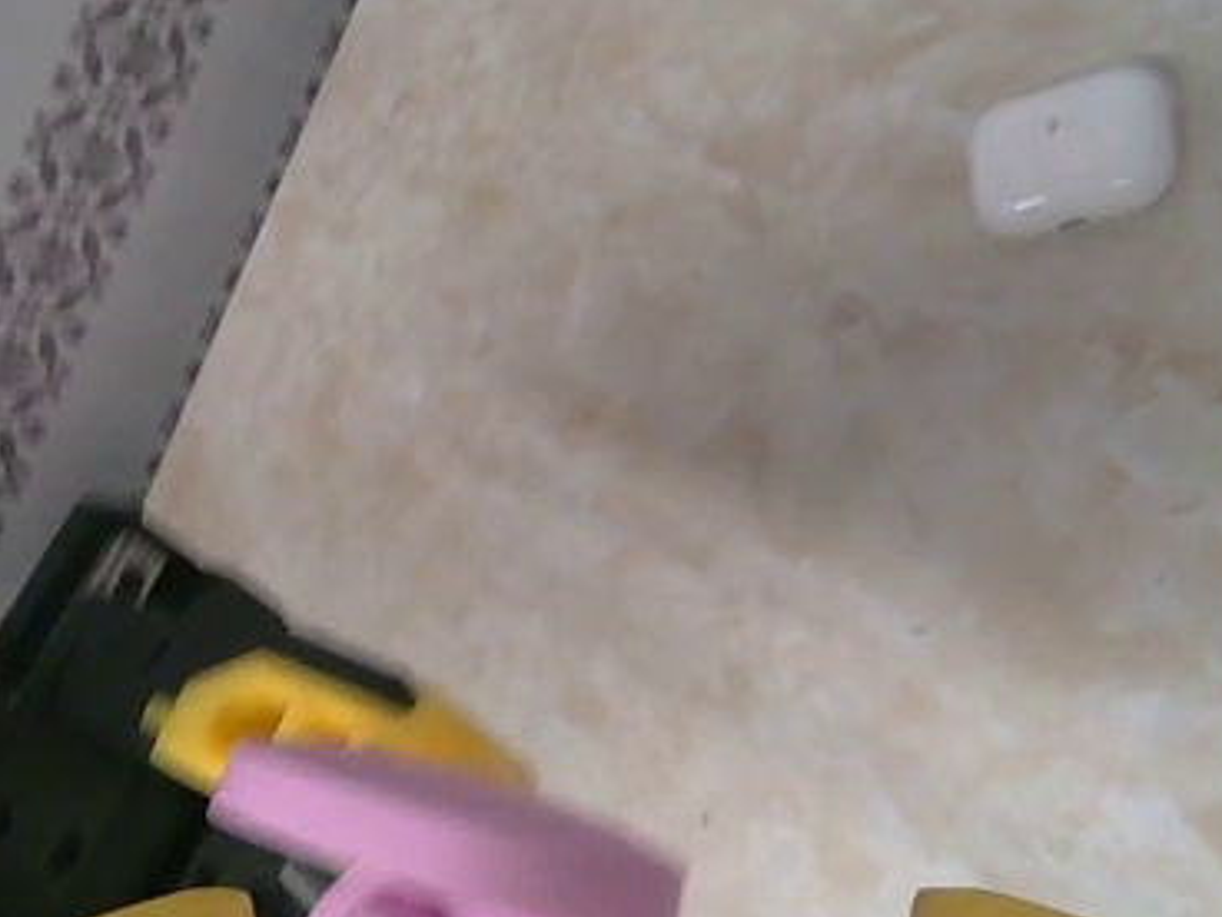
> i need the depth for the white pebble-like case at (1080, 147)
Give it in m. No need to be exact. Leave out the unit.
0.38
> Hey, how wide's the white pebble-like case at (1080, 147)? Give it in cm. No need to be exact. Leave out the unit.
6
